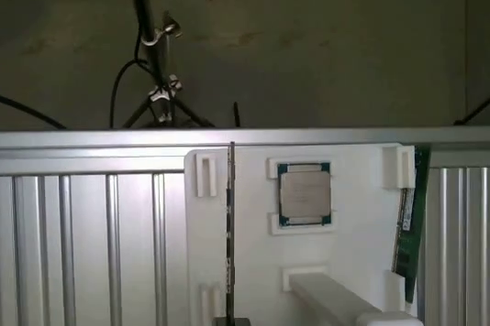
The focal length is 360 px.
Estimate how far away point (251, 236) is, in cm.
30.7
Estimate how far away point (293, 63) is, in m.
1.19
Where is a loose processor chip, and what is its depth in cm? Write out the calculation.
Pixel: (304, 194)
Endpoints: (304, 162), (304, 224)
Size in pixels = 224 - 162 = 62 px
True size ≈ 5.2 cm
Depth = focal length · true size / size in pixels = 360 · 5.2 / 62 = 30.2 cm
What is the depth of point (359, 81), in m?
1.20
